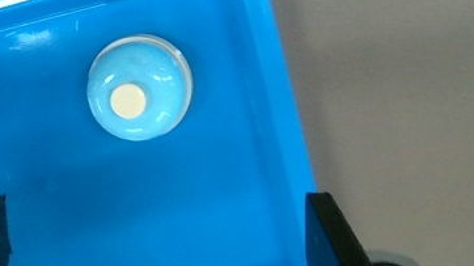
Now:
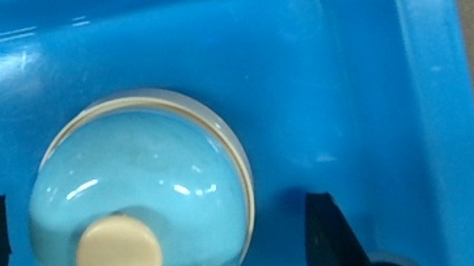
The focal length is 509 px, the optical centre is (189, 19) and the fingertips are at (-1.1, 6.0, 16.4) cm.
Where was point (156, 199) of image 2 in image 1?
[142, 77]
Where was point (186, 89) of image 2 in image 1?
[155, 32]
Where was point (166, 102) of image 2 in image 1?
[146, 38]
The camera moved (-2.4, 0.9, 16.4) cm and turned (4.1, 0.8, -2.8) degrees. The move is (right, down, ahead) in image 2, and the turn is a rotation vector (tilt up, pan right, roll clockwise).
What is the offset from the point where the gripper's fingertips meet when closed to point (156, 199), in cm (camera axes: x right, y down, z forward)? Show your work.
Match in image 1: (142, 77)
Lens distortion: small
Corrected for the turn = (142, 77) rotated by (-4.1, -0.8, 2.8) degrees = (131, 112)
Parallax in y = 112 - 199 = -87 px
Pixels from centre = 112 - 19 = 93 px
Depth = (focal length * move down - pixels from centre * move ahead) / parallax = (509 * 0.9 - 93 * 16.4) / (-87) = (458.1 - 1525.2) / (-87) = -1067.1 / (-87) = 12.3 cm
Right of the camera = (x - centre x) * depth / focal length = (156 - 189) * 12.3 / 509 = -0.8 cm
Down from the camera = (y - centre y) * depth / focal length = (199 - 19) * 12.3 / 509 = 4.3 cm
Offset = (right, down, depth) - fingertips = (-0.8, 4.3, 12.3) - (-1.1, 6.0, 16.4) = (0.3, -1.7, -4.1) cm
Between the fingers? no
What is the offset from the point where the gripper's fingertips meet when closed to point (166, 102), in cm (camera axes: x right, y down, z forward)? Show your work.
Match in image 1: (146, 38)
Lens distortion: small
Corrected for the turn = (146, 38) rotated by (-4.1, -0.8, 2.8) degrees = (137, 72)
Parallax in y = 72 - 102 = -30 px
Pixels from centre = 72 - 19 = 53 px
Depth = (focal length * move down - pixels from centre * move ahead) / parallax = (509 * 0.9 - 53 * 16.4) / (-30) = (458.1 - 869.2) / (-30) = -411.1 / (-30) = 13.7 cm
Right of the camera = (x - centre x) * depth / focal length = (166 - 189) * 13.7 / 509 = -0.6 cm
Down from the camera = (y - centre y) * depth / focal length = (102 - 19) * 13.7 / 509 = 2.2 cm
Offset = (right, down, depth) - fingertips = (-0.6, 2.2, 13.7) - (-1.1, 6.0, 16.4) = (0.5, -3.8, -2.7) cm
Between the fingers? no
